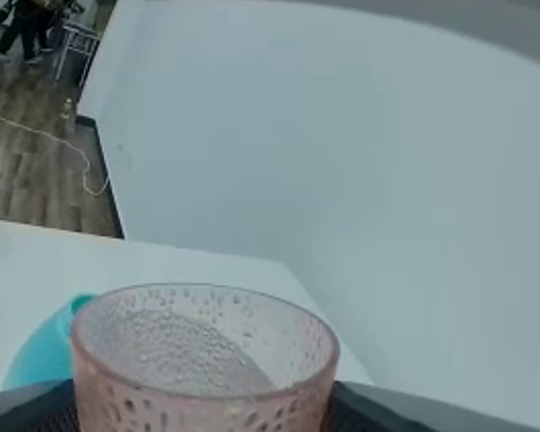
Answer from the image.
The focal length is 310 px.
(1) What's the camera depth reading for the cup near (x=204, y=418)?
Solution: Approx. 5.7 cm.
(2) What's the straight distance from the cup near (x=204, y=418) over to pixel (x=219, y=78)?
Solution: Approx. 120.1 cm.
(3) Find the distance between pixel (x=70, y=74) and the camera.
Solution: Approx. 347.6 cm.
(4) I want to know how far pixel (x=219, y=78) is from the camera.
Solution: Approx. 110.5 cm.
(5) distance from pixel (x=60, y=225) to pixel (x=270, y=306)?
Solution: Approx. 165.4 cm.
